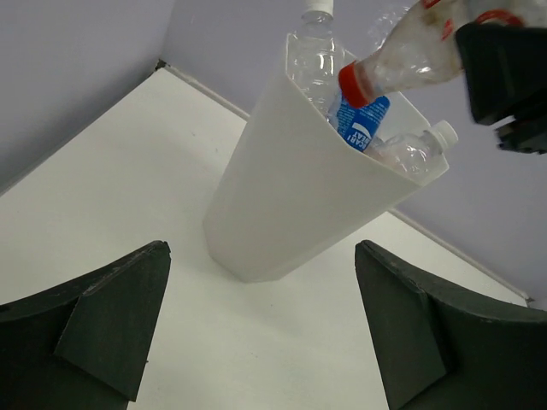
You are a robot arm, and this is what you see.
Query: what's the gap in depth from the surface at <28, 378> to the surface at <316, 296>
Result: The surface at <316, 296> is farther by 46.9 cm.
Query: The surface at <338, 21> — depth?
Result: Maybe 59.2 cm.
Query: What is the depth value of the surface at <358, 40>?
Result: It's 60.6 cm away.
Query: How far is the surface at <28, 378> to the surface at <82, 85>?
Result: Roughly 52.6 cm in a straight line.
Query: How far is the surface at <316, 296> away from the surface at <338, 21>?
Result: Roughly 48.1 cm.
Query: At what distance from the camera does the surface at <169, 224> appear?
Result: Roughly 47.8 cm from the viewpoint.
